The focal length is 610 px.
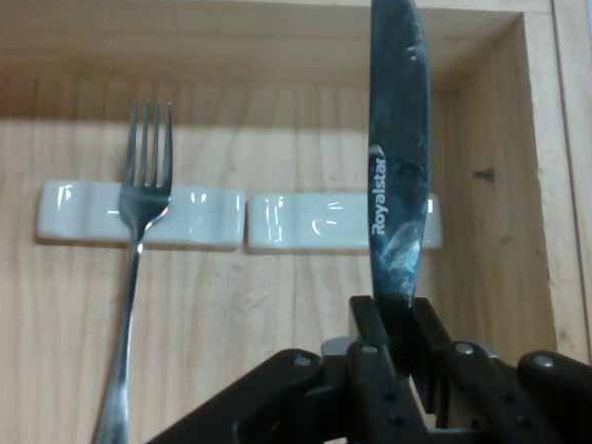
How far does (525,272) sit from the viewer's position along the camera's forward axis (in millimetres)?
301

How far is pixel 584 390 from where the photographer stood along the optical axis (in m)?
0.123

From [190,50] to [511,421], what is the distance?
0.288 meters

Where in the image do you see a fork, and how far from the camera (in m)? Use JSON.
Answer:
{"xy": [135, 273], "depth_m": 0.342}

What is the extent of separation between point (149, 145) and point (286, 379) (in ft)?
0.884

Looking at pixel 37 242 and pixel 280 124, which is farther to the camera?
pixel 280 124

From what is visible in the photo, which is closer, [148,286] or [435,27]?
[435,27]

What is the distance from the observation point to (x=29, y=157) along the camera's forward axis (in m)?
0.363

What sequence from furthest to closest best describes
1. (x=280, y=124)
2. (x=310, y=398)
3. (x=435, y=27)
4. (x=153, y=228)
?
1. (x=280, y=124)
2. (x=153, y=228)
3. (x=435, y=27)
4. (x=310, y=398)

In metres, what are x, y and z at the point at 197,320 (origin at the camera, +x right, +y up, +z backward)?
(-0.056, -0.056, -0.349)

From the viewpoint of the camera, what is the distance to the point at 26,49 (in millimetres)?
342

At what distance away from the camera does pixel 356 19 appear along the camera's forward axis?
1.032 ft

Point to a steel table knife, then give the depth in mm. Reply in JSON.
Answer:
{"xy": [398, 160], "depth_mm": 172}

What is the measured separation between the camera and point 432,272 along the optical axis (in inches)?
14.42

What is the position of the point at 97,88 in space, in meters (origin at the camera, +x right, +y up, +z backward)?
(-0.122, 0.082, -0.378)

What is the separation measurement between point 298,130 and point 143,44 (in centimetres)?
10.5

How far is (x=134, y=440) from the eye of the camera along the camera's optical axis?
0.330m

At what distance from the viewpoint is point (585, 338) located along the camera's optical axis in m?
0.272
